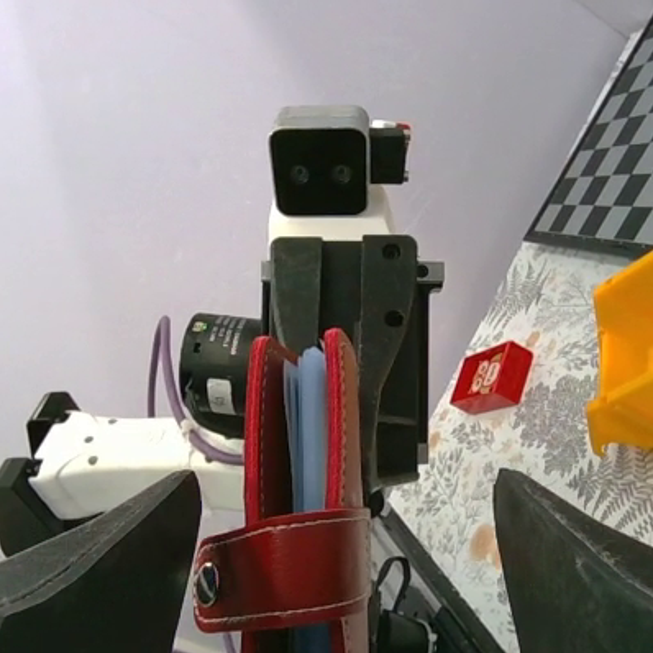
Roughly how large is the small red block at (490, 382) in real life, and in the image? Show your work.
True span ≈ 8.3 cm
Edges: (481, 413), (503, 344)
Apparent span = √((503 − 481)² + (413 − 344)²) = 72 px
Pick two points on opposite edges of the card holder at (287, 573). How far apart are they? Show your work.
True span ≈ 3.7 cm
Edges: (196, 558), (368, 558)
Apparent span = 368 − 196 = 172 px
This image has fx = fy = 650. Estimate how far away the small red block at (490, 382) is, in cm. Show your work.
Depth = focal length × true span / apparent span = 650 × 8.3 / 72 = 74.9 cm
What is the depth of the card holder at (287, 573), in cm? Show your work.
Depth = focal length × true span / apparent span = 650 × 3.7 / 172 = 14.0 cm
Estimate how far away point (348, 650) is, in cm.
13.5
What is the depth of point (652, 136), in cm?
65.0
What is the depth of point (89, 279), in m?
0.792
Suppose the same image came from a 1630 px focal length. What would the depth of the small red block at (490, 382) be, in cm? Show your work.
Depth = focal length × true span / apparent span = 1630 × 8.3 / 72 = 187.9 cm
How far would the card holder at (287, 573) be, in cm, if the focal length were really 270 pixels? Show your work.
Depth = focal length × true span / apparent span = 270 × 3.7 / 172 = 5.8 cm
